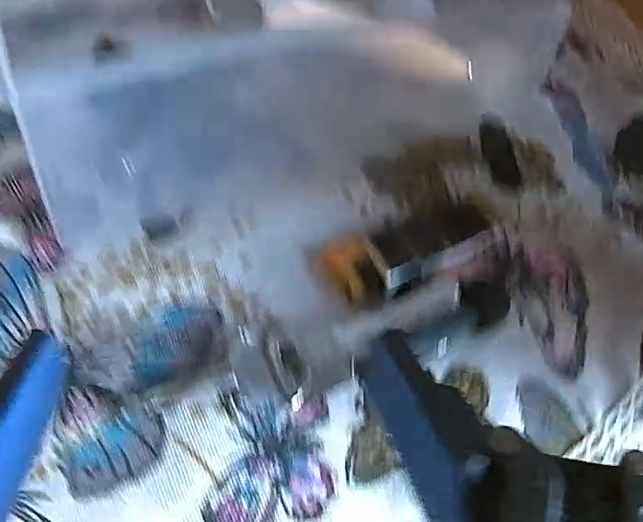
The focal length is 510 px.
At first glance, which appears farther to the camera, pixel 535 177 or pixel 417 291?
pixel 535 177

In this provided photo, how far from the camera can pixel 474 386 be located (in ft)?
0.540

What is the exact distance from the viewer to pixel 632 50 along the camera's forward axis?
0.365 metres

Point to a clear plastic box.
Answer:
(265, 62)

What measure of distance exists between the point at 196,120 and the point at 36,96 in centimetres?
5.4

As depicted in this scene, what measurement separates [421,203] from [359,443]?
10.2 cm

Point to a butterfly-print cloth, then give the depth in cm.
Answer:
[215, 466], 13.3 cm

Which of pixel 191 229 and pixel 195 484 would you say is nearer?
pixel 195 484

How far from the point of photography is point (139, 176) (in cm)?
15.5

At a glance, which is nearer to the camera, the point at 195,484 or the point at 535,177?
the point at 195,484

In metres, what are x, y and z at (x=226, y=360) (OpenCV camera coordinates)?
(-0.028, 0.031, 0.152)

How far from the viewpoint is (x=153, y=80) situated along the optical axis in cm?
12.1

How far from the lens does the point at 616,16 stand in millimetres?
362

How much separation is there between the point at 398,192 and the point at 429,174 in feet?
0.071

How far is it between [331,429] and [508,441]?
7.6 centimetres

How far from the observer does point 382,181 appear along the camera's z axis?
0.208 metres

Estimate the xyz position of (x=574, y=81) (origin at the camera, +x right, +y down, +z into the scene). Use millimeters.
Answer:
(188, -119, 315)

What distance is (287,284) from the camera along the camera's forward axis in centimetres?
17.2

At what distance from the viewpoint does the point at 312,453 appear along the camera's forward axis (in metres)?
0.141
